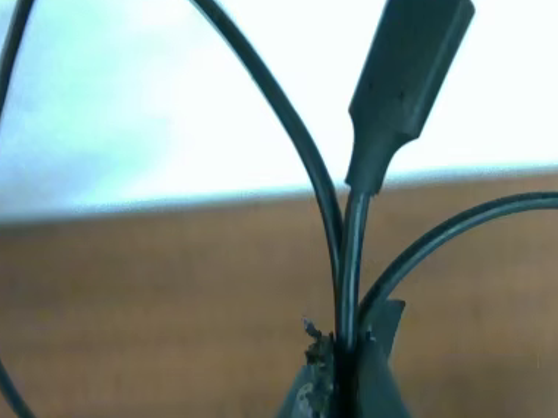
<question>i need the depth for pixel [204, 99]</question>
<answer>31.2 cm</answer>
<question>Estimate the distance from the camera to pixel [35, 100].</question>
<answer>31.2 cm</answer>
<question>When you look at this photo, can you tell me which of the two, pixel [322, 47] or pixel [28, 364], is positioned farther away from the camera that took it?</question>
<answer>Pixel [28, 364]</answer>
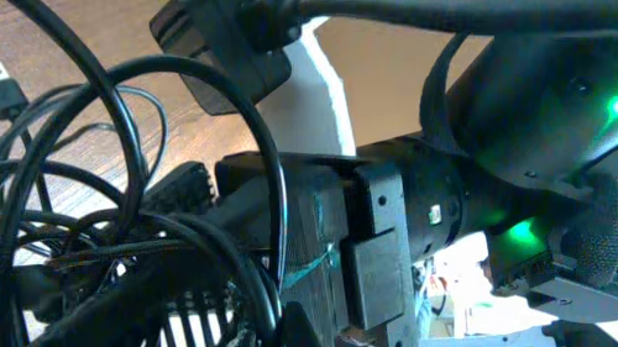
<question>i need the depth for pixel [176, 226]</question>
<answer>10.2 cm</answer>
<question>Estimate the distance from the camera to pixel [32, 59].</question>
<answer>33.9 cm</answer>
<question>When you look at this photo, can you tell me which of the two, pixel [523, 173] or pixel [59, 205], is positioned farther away from the camera that took it?</question>
<answer>Pixel [59, 205]</answer>
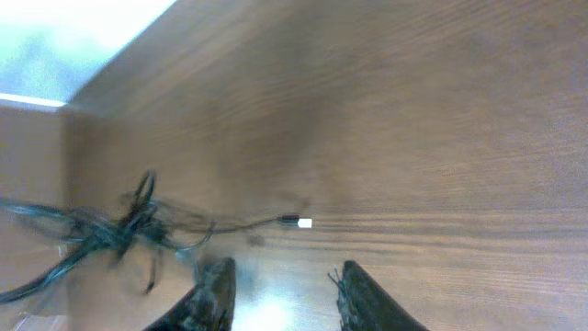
<question>i need the depth for pixel [318, 149]</question>
<answer>32.6 cm</answer>
<question>Estimate the distance from the camera to pixel [572, 149].</question>
<answer>19.9 cm</answer>
<question>When you look at this photo, can you tell me which of the two, pixel [107, 57] or pixel [469, 97], is positioned farther away from the camera that took it?</question>
<answer>Pixel [107, 57]</answer>
